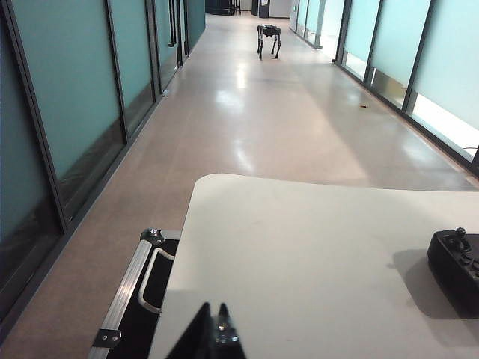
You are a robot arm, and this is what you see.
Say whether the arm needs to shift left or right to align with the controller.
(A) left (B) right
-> B
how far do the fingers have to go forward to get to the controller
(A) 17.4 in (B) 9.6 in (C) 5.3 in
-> B
